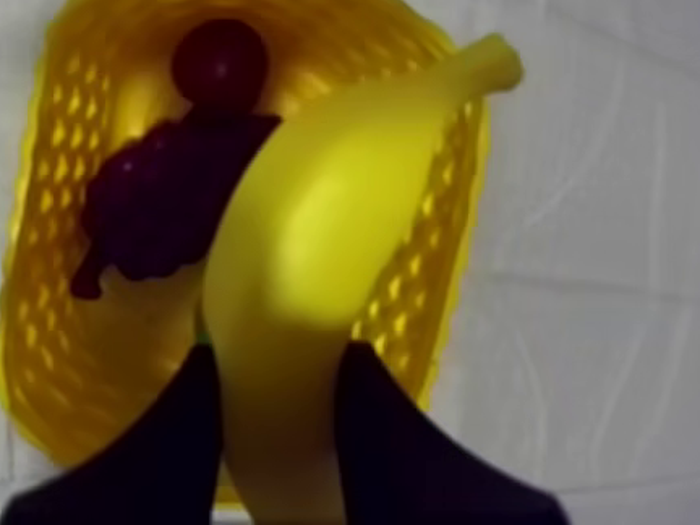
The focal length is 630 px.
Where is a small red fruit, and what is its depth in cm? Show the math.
Pixel: (217, 60)
Edge pixels: (172, 66), (268, 66)
Span in pixels = 268 - 172 = 96 px
Physical span ≈ 4.4 cm
Depth = focal length · physical span / span in pixels = 630 · 4.4 / 96 = 28.9 cm
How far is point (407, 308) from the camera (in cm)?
28.6
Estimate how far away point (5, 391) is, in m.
0.208
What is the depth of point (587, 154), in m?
0.372
